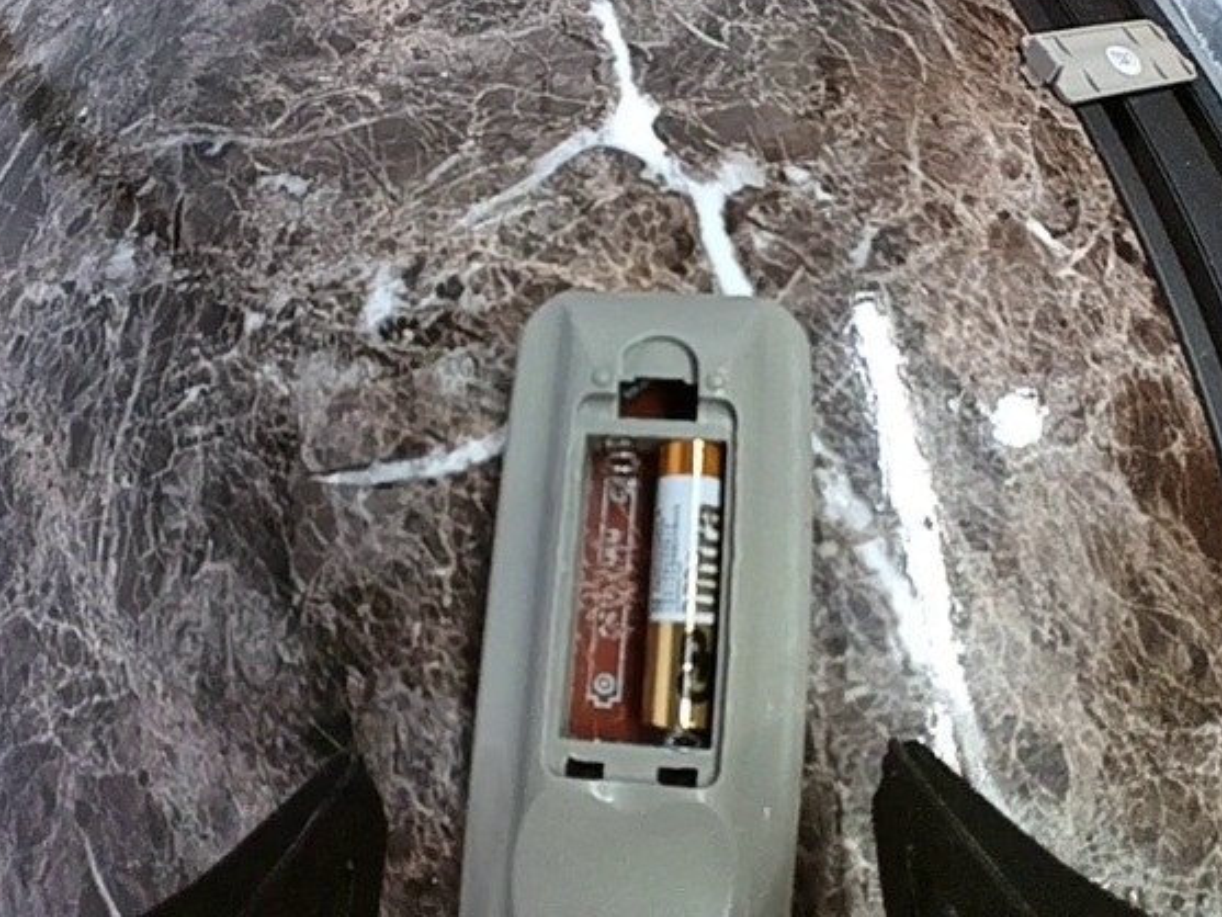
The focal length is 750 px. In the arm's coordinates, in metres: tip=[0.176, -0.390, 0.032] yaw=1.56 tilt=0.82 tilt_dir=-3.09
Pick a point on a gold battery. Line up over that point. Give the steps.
Gold battery: pixel (687, 534)
Going straight down, the gripper lands at: (632, 791)
Offset right in the image ≈ 0.009 m
Offset up in the image ≈ 0.037 m
Image right, in the arm's axes = (cos(yaw), sin(yaw)) = (cos(1.56), sin(1.56)) = (0.011, 1.000)
Image up, in the arm's axes = (-sin(yaw), cos(yaw)) = (-1.000, 0.011)
Move = offset right × image right + offset up × image up = 0.009 × (0.011, 1.000) + 0.037 × (-1.000, 0.011) = (-0.037, 0.009) m
Goal = tip + move = (0.176, -0.390) + (-0.037, 0.009) = (0.139, -0.381) m
Length of the move = √((-0.037)² + 0.009²) = 0.038 m
Lined up already (within 0.02 m)? 0.038 ≥ 0.02, so no
